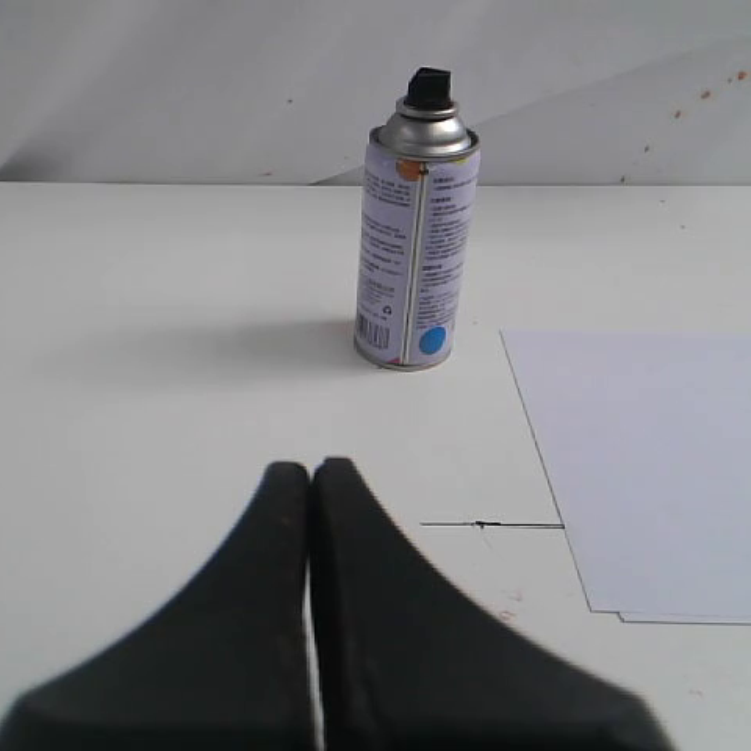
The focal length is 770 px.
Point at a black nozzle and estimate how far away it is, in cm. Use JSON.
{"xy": [429, 85], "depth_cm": 38.5}
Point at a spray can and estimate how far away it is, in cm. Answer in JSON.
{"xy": [423, 157], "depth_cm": 38.5}
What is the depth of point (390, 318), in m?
0.438
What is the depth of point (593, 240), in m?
0.594
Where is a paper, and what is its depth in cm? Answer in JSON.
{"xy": [673, 437], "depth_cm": 40.5}
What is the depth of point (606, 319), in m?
0.499
